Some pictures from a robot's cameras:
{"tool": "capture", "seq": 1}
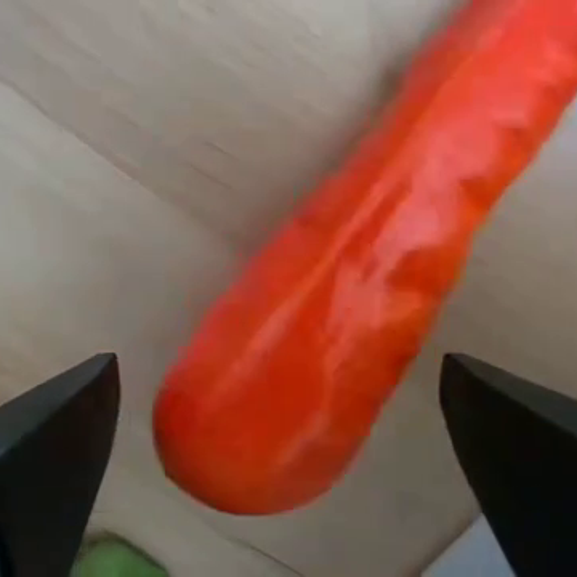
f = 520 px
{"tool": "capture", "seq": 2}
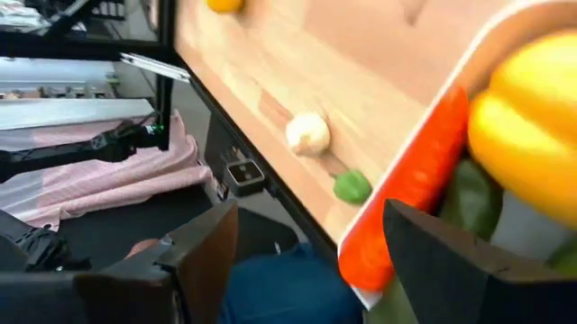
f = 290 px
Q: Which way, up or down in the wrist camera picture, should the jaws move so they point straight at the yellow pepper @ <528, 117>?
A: Go up to aim at the yellow pepper @ <528, 117>.
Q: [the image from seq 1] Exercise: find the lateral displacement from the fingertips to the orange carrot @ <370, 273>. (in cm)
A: Probably 1.1 centimeters to the right.
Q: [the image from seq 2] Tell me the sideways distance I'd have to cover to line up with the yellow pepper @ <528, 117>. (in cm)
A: Roughly 8.3 centimeters to the right.
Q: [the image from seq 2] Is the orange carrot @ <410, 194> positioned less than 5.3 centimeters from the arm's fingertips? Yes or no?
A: No
